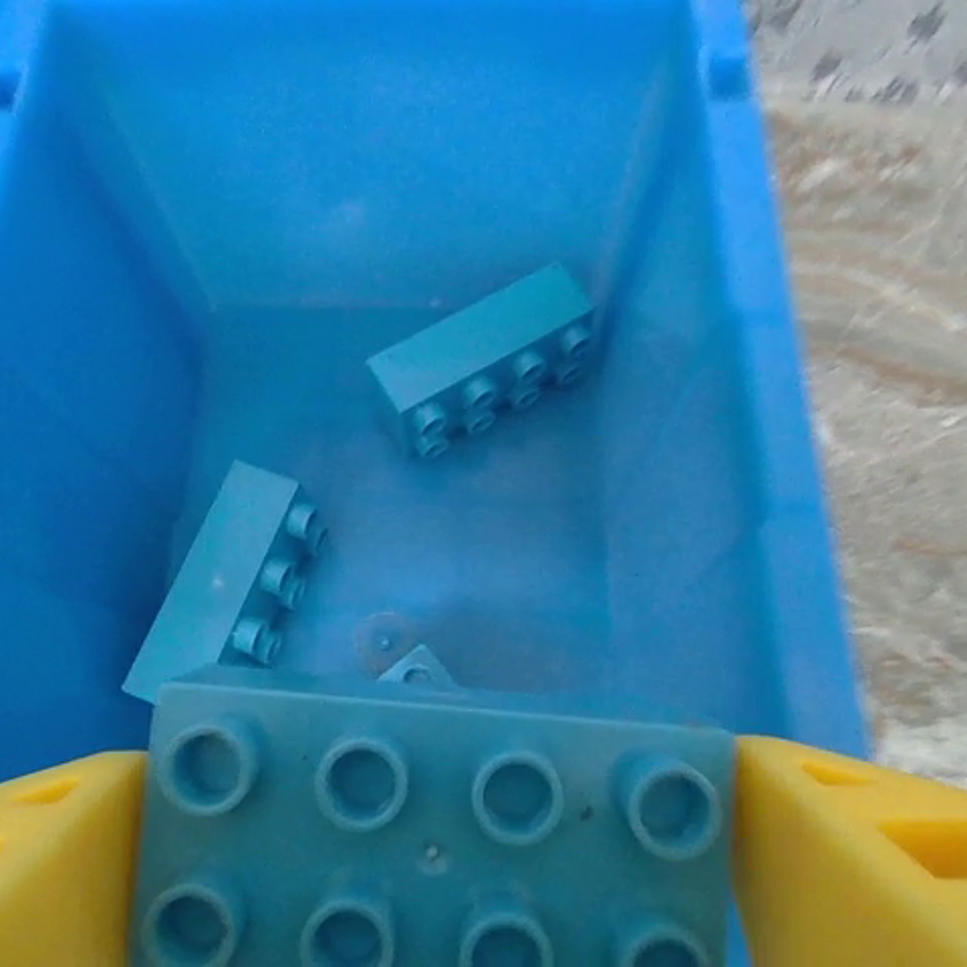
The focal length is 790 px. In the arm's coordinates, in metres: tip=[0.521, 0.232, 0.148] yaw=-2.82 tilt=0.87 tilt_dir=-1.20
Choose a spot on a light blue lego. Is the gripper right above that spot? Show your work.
Light blue lego: at (333, 820)
Going straight down, the gripper lands at: (436, 782)
Error right in the picture ≈ -0.010 m
Error up in the picture ≈ -0.004 m
Picture right, in the arm's axes = (cos(yaw), sin(yaw)) = (cos(-2.82), sin(-2.82)) = (-0.949, -0.316)
Picture up, in the arm's axes = (-sin(yaw), cos(yaw)) = (0.316, -0.949)
Move = error right × picture right + error up × picture up = -0.010 × (-0.949, -0.316) + (-0.004) × (0.316, -0.949) = (0.008, 0.007) m
New position = tip + move = (0.521, 0.232) + (0.008, 0.007) = (0.529, 0.239) m
Distance to move = √(0.008² + 0.007²) = 0.011 m
Lined up (within 0.02 m)? 0.011 < 0.02, so yes
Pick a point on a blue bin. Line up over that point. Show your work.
Blue bin: at (204, 202)
Going straight down, the gripper lands at: (436, 782)
Error right in the picture ≈ -0.061 m
Error up in the picture ≈ 0.148 m
Picture right, in the arm's axes = (cos(yaw), sin(yaw)) = (cos(-2.82), sin(-2.82)) = (-0.949, -0.316)
Picture up, in the arm's axes = (-sin(yaw), cos(yaw)) = (0.316, -0.949)
Move = error right × picture right + error up × picture up = -0.061 × (-0.949, -0.316) + 0.148 × (0.316, -0.949) = (0.105, -0.121) m
New position = tip + move = (0.521, 0.232) + (0.105, -0.121) = (0.626, 0.111) m
Distance to move = √(0.105² + (-0.121)²) = 0.160 m
Lined up before the move (within 0.02 m)? 0.160 ≥ 0.02, so no
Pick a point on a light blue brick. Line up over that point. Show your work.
Light blue brick: at (238, 583)
Going straight down, the gripper lands at: (436, 782)
Error right in the picture ≈ -0.053 m
Error up in the picture ≈ 0.053 m
Picture right, in the arm's axes = (cos(yaw), sin(yaw)) = (cos(-2.82), sin(-2.82)) = (-0.949, -0.316)
Picture up, in the arm's axes = (-sin(yaw), cos(yaw)) = (0.316, -0.949)
Move = error right × picture right + error up × picture up = -0.053 × (-0.949, -0.316) + 0.053 × (0.316, -0.949) = (0.067, -0.034) m
New position = tip + move = (0.521, 0.232) + (0.067, -0.034) = (0.588, 0.198) m
Distance to move = √(0.067² + (-0.034)²) = 0.075 m
Lined up before the move (within 0.02 m)? 0.075 ≥ 0.02, so no
